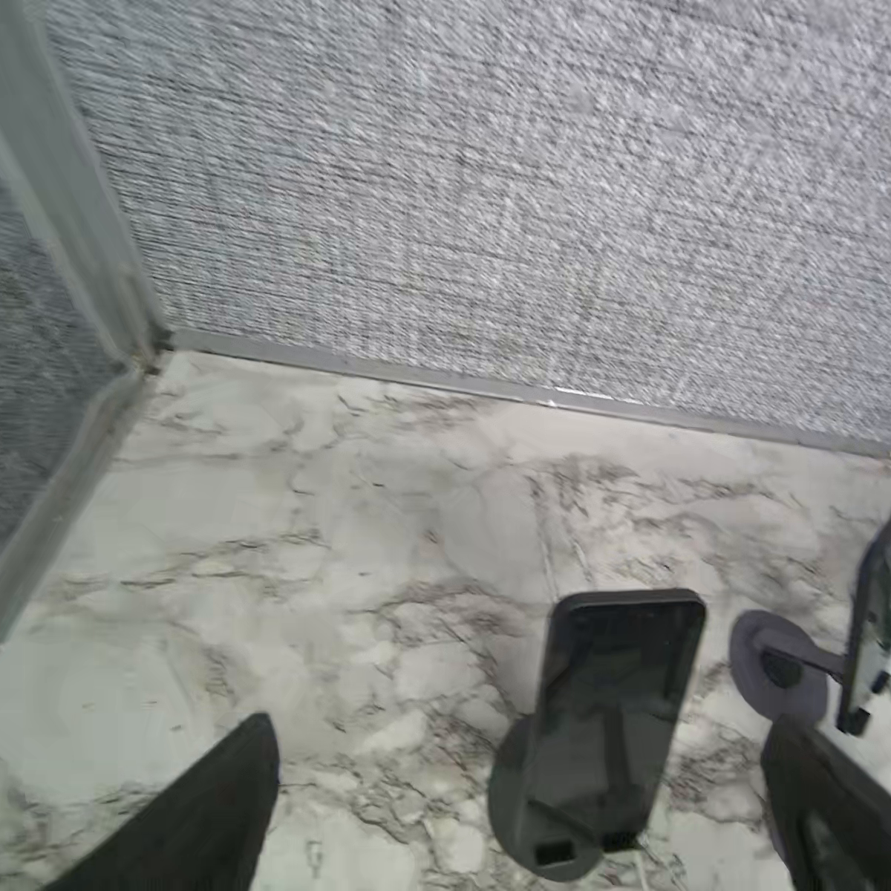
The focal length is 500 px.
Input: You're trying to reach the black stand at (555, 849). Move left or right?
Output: That's right.
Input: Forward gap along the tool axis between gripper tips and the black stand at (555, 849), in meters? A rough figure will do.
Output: Still 0.08 meters.
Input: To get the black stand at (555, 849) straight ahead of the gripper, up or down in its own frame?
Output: For pointing at the black stand at (555, 849), the required vertical shift in the gripper's own frame is down.
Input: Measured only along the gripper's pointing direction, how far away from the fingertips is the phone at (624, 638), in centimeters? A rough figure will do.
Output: It's 9 centimeters.
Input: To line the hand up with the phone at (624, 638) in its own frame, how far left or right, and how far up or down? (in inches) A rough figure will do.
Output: To line the gripper up with the phone at (624, 638) in its own frame, it should move 2 inches to the right and 3 inches down.
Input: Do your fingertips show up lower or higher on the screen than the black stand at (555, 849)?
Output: The fingertips are higher in the photo.
